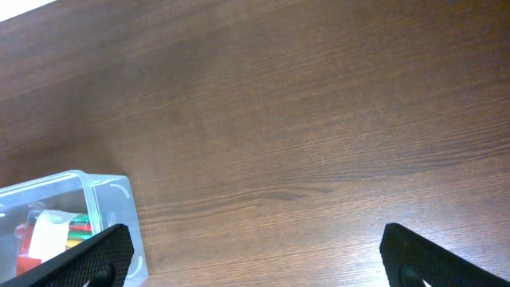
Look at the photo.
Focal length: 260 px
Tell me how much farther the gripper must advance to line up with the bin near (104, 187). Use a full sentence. Along the gripper's pointing direction, the bin near (104, 187) lies ahead of the fingertips by 21.0cm.
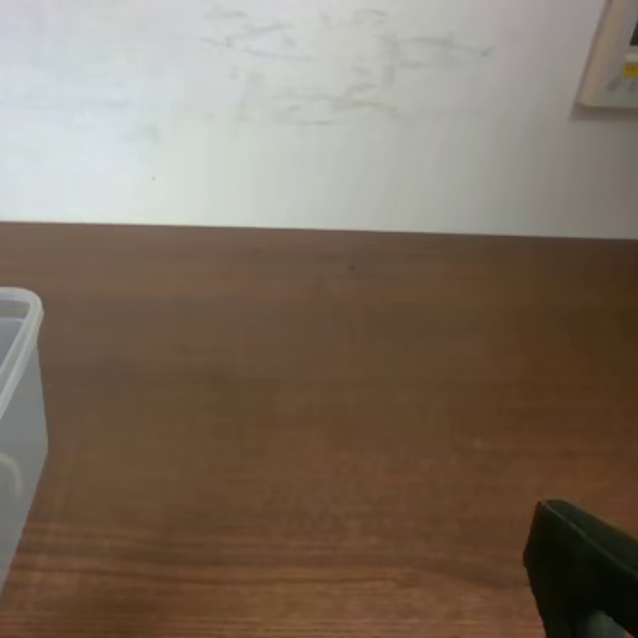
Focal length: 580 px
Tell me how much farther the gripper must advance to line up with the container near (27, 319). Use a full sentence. Along the gripper's pointing direction, the container near (27, 319) lies ahead of the fingertips by 17.5cm.
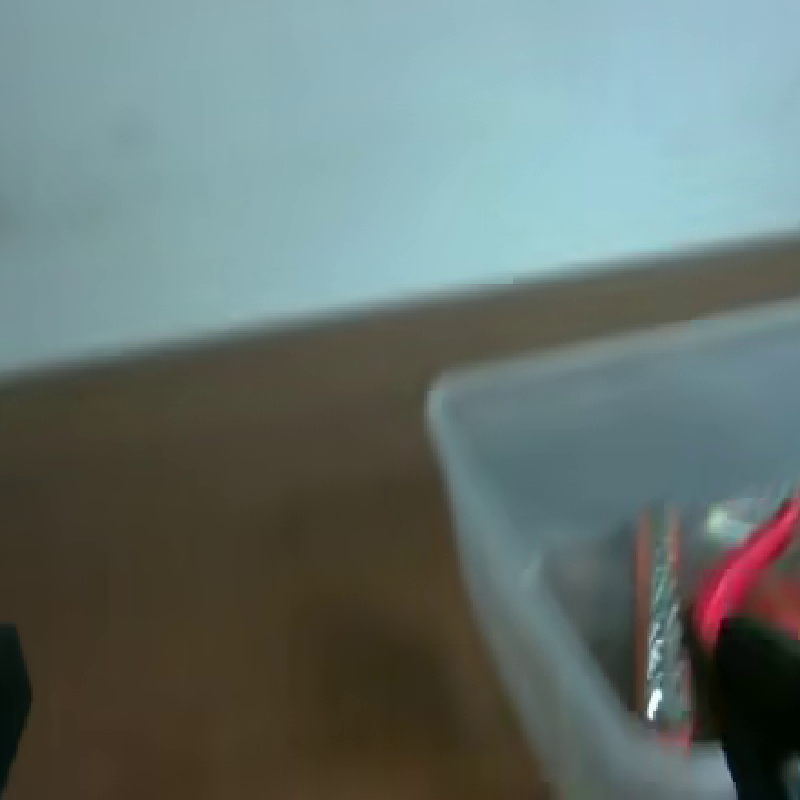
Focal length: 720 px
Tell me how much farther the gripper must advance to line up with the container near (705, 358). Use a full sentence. Along the gripper's pointing direction, the container near (705, 358) lies ahead of the fingertips by 22.3cm.
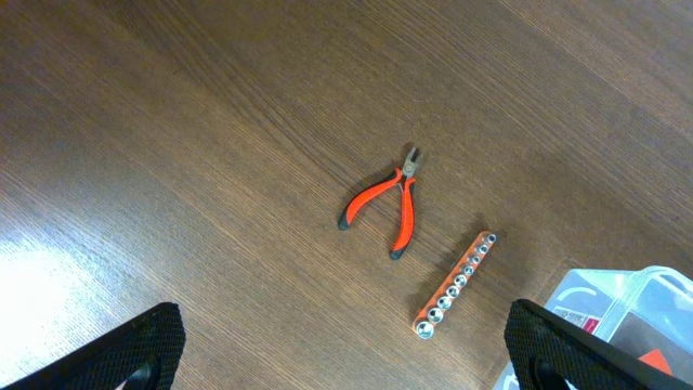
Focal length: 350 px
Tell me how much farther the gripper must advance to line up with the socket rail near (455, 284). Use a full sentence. Along the gripper's pointing direction, the socket rail near (455, 284) lies ahead of the fingertips by 19.3cm.
